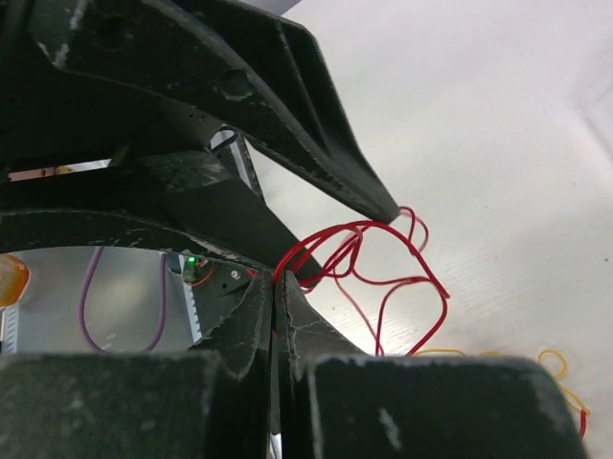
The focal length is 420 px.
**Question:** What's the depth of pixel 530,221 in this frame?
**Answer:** 36 cm

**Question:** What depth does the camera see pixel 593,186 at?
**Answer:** 35 cm

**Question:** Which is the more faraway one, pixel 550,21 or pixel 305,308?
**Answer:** pixel 550,21

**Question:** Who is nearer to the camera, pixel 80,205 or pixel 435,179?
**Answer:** pixel 80,205

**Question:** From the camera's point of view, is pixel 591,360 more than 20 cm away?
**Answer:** yep

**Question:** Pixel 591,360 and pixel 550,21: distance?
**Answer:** 32 cm

